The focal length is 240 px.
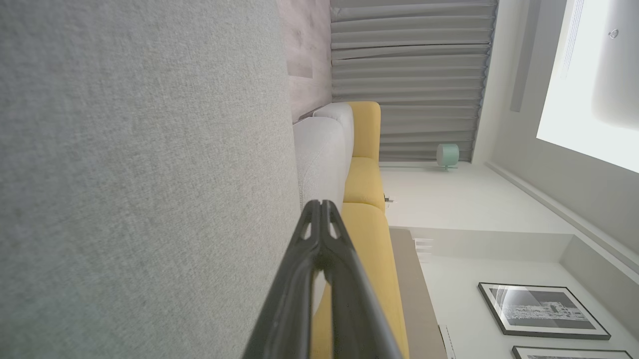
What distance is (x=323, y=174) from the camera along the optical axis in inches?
32.20

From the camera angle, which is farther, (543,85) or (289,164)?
(543,85)

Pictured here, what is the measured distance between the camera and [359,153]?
285.5 centimetres

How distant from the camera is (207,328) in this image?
0.598ft

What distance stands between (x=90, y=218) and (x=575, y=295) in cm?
244.6

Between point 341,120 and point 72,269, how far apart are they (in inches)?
67.82

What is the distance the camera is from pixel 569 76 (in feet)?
7.266

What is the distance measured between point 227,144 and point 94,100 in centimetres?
10.3

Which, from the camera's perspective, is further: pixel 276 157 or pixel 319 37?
pixel 319 37

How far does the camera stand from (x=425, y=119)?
347.5cm

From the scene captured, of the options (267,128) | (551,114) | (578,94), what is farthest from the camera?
(551,114)

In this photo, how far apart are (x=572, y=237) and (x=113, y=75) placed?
8.773ft

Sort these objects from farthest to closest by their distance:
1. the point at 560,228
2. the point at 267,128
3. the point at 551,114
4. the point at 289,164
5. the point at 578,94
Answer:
the point at 551,114 → the point at 578,94 → the point at 560,228 → the point at 289,164 → the point at 267,128

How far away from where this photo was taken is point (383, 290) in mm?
1013

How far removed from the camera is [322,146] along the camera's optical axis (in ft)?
3.049

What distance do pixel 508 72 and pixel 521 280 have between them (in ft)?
8.889

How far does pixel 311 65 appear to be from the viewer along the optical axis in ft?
6.894

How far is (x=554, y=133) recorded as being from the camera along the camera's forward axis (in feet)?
7.767

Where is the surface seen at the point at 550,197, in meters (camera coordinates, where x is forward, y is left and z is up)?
(2.312, -2.273, -0.070)

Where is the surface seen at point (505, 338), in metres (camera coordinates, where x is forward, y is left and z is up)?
(1.308, -1.040, -0.835)

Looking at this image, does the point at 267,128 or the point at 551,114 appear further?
the point at 551,114

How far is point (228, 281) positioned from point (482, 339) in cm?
166.2

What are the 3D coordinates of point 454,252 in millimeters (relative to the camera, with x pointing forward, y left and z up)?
(2000, -1114, -519)
